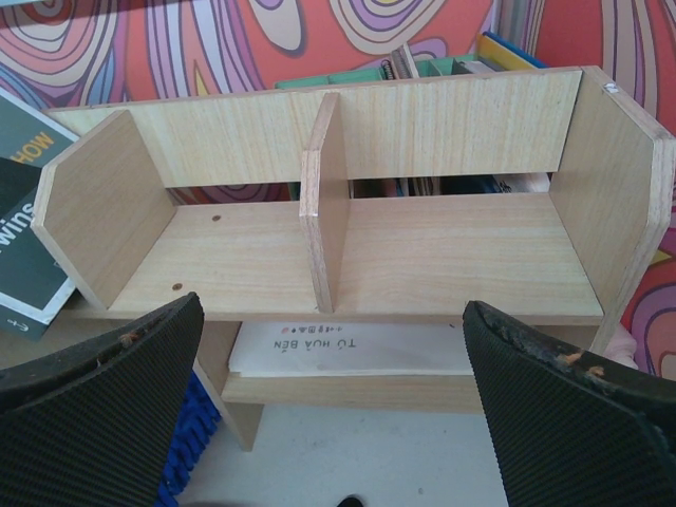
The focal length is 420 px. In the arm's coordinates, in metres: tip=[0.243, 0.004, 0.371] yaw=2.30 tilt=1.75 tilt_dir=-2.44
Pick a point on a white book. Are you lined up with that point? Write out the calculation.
White book: at (270, 349)
Going straight down, the gripper lands at: (362, 461)
Gap right in the picture ≈ -0.095 m
Gap up in the picture ≈ 0.165 m
Picture right, in the arm's axes = (cos(yaw), sin(yaw)) = (cos(2.30), sin(2.30)) = (-0.666, 0.746)
Picture up, in the arm's axes = (-sin(yaw), cos(yaw)) = (-0.746, -0.666)
Move = gap right · picture right + gap up · picture up = -0.095 · (-0.666, 0.746) + 0.165 · (-0.746, -0.666) = (-0.060, -0.181) m
New position = tip + move = (0.243, 0.004) + (-0.060, -0.181) = (0.183, -0.177) m
Distance to move = √((-0.060)² + (-0.181)²) = 0.191 m
Lined up (within 0.02 m)? 0.191 ≥ 0.02, so no
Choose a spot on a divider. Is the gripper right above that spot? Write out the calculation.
Divider: at (324, 187)
Going straight down, the gripper lands at: (362, 461)
Gap right in the picture ≈ -0.010 m
Gap up in the picture ≈ 0.134 m
Picture right, in the arm's axes = (cos(yaw), sin(yaw)) = (cos(2.30), sin(2.30)) = (-0.666, 0.746)
Picture up, in the arm's axes = (-sin(yaw), cos(yaw)) = (-0.746, -0.666)
Move = gap right · picture right + gap up · picture up = -0.010 · (-0.666, 0.746) + 0.134 · (-0.746, -0.666) = (-0.093, -0.097) m
New position = tip + move = (0.243, 0.004) + (-0.093, -0.097) = (0.150, -0.093) m
Distance to move = √((-0.093)² + (-0.097)²) = 0.134 m
Lined up (within 0.02 m)? 0.134 ≥ 0.02, so no
